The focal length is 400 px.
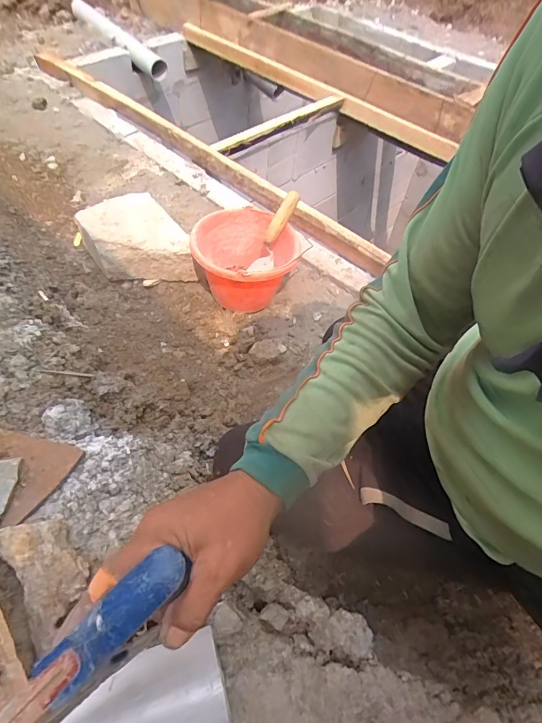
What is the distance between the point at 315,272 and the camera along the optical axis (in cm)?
107.9

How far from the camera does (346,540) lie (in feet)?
1.68

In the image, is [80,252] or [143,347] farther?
[80,252]

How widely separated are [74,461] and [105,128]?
133.3cm

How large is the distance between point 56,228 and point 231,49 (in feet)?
5.12

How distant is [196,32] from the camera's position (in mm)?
2009

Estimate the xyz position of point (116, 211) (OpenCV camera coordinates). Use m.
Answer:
(-0.373, -0.360, 0.970)

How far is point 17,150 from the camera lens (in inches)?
49.92

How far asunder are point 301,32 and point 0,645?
2122 millimetres

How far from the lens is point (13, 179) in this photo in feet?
3.86

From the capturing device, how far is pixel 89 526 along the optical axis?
1.575ft

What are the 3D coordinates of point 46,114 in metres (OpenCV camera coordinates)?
(-0.774, -0.852, 1.392)

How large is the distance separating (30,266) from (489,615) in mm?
1017

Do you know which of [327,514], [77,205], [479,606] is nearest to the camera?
[327,514]

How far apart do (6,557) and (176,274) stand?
28.29 inches

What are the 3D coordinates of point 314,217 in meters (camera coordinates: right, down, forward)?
(0.115, -0.382, 1.069)

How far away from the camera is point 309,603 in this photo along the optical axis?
0.47 metres

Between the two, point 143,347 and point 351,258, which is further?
point 351,258

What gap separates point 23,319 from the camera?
25.42 inches

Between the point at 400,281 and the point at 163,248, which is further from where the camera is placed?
the point at 163,248

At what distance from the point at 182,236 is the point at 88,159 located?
57.4 centimetres

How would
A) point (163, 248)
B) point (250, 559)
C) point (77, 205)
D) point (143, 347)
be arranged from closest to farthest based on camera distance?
point (250, 559), point (143, 347), point (163, 248), point (77, 205)

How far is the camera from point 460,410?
422mm
